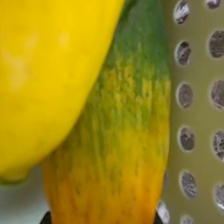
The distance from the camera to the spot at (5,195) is 11.5 cm.
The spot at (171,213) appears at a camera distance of 10.4 cm.
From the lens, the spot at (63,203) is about 7.4 cm away.
